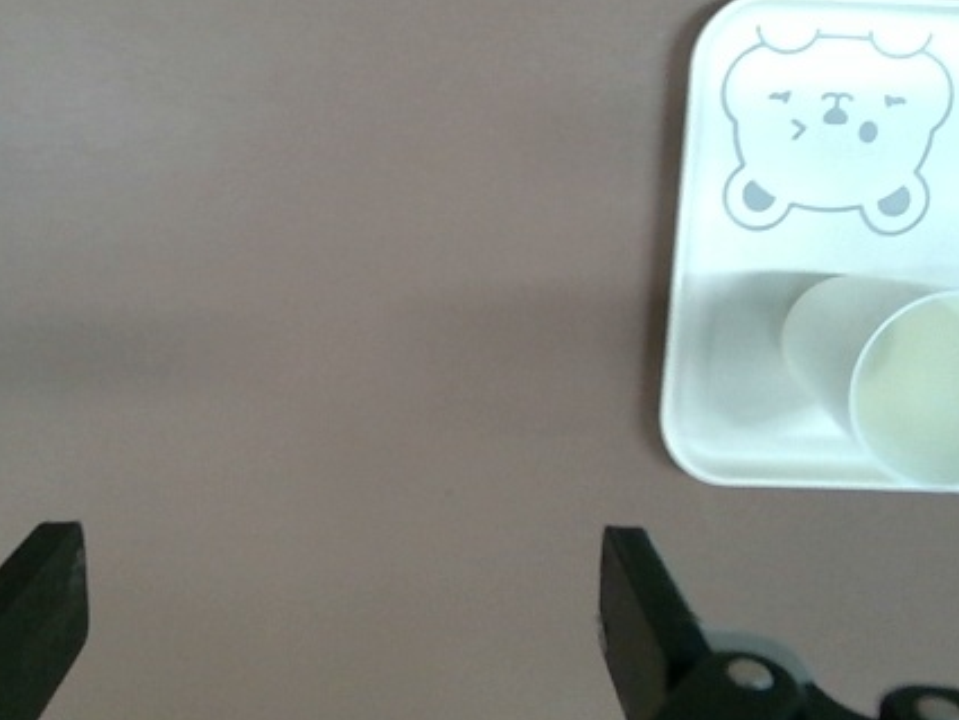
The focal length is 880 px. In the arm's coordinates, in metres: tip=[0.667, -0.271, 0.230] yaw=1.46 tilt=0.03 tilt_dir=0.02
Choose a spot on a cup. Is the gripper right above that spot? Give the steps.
Cup: pixel (939, 378)
Going straight down, the gripper lands at: (373, 318)
Error right in the image ≈ 0.240 m
Error up in the image ≈ -0.022 m
Image right, in the arm's axes = (cos(yaw), sin(yaw)) = (cos(1.46), sin(1.46)) = (0.111, 0.994)
Image up, in the arm's axes = (-sin(yaw), cos(yaw)) = (-0.994, 0.111)
Move = error right · image right + error up · image up = 0.240 · (0.111, 0.994) + (-0.022) · (-0.994, 0.111) = (0.049, 0.236) m
New position = tip + move = (0.667, -0.271) + (0.049, 0.236) = (0.716, -0.035) m
Length of the move = √(0.049² + 0.236²) = 0.241 m
Lined up (within 0.02 m)? 0.241 ≥ 0.02, so no
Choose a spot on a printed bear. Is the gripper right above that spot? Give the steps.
Printed bear: pixel (833, 113)
Going straight down, the gripper lands at: (373, 318)
Error right in the image ≈ 0.205 m
Error up in the image ≈ 0.090 m
Image right, in the arm's axes = (cos(yaw), sin(yaw)) = (cos(1.46), sin(1.46)) = (0.111, 0.994)
Image up, in the arm's axes = (-sin(yaw), cos(yaw)) = (-0.994, 0.111)
Move = error right · image right + error up · image up = 0.205 · (0.111, 0.994) + 0.090 · (-0.994, 0.111) = (-0.067, 0.214) m
New position = tip + move = (0.667, -0.271) + (-0.067, 0.214) = (0.600, -0.057) m
Length of the move = √((-0.067)² + 0.214²) = 0.224 m
Lined up (within 0.02 m)? 0.224 ≥ 0.02, so no
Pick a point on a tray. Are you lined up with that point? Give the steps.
Tray: pixel (955, 118)
Going straight down, the gripper lands at: (373, 318)
Error right in the image ≈ 0.260 m
Error up in the image ≈ 0.087 m
Image right, in the arm's axes = (cos(yaw), sin(yaw)) = (cos(1.46), sin(1.46)) = (0.111, 0.994)
Image up, in the arm's axes = (-sin(yaw), cos(yaw)) = (-0.994, 0.111)
Move = error right · image right + error up · image up = 0.260 · (0.111, 0.994) + 0.087 · (-0.994, 0.111) = (-0.058, 0.268) m
New position = tip + move = (0.667, -0.271) + (-0.058, 0.268) = (0.609, -0.003) m
Length of the move = √((-0.058)² + 0.268²) = 0.274 m
Lined up (within 0.02 m)? 0.274 ≥ 0.02, so no
